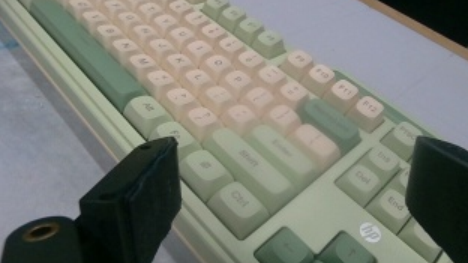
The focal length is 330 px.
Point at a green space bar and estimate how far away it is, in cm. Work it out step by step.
Pixel: (113, 80)
Endpoints: (75, 60), (95, 41)
Size in pixels = sqrt((95 - 75)**2 + (60 - 41)**2) = 28 px
True size ~ 1.6 cm
Distance from the camera = focal length * true size / size in pixels = 330 * 1.6 / 28 = 18.9 cm
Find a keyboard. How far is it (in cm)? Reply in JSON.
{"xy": [165, 65], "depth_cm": 19.7}
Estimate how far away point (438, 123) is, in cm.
27.2
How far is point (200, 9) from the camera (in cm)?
25.4
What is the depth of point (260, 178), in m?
0.150
